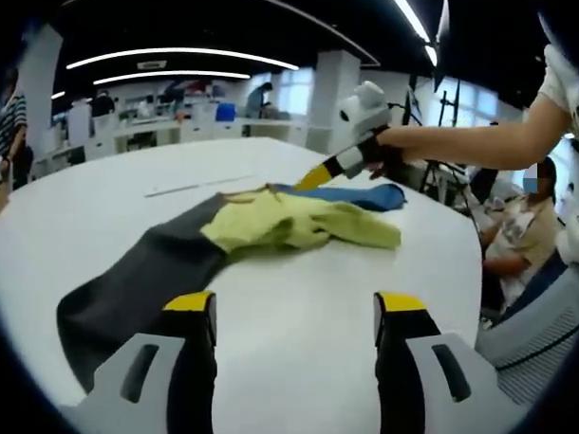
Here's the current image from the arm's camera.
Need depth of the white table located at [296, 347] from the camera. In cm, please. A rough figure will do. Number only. 15
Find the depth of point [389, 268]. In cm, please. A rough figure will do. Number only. 25
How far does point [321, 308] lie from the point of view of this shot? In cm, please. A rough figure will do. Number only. 19
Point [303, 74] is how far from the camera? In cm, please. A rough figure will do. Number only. 412
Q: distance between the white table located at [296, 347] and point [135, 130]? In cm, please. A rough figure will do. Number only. 256
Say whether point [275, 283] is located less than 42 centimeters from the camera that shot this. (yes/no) Yes.
